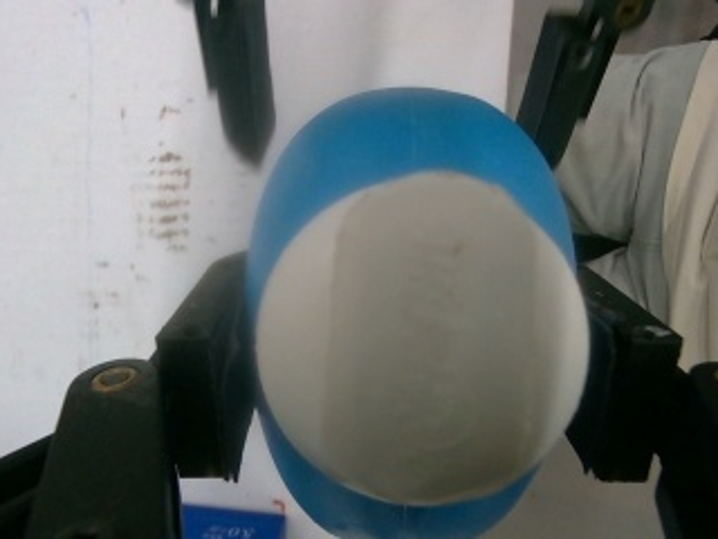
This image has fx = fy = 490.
What distance separates the blue shoulder at pixel [400, 135] from the cap at pixel [420, 346]?
Options: 6.6 cm | 25.8 cm | 3.3 cm | 13.0 cm
3.3 cm
How far is the spot at [629, 403] from me, looking through this camera?
Options: 3.5 cm | 7.6 cm | 36.4 cm | 16.7 cm
7.6 cm
Is the spot at [137, 178] in front of the blue shoulder at pixel [400, 135], as seen from the camera?
Options: Yes | No
No
Estimate the real-world distance between the spot at [173, 358] and the spot at [7, 349].
Options: 133.7 cm | 72.0 cm | 38.8 cm
38.8 cm
Which is at a greater distance from the camera, the spot at [59, 344] or the cap at pixel [420, 346]?
Options: the spot at [59, 344] | the cap at pixel [420, 346]
the spot at [59, 344]
Depth estimate for the spot at [304, 257], please.
Options: 12.4 cm | 23.6 cm | 44.9 cm | 6.6 cm
6.6 cm
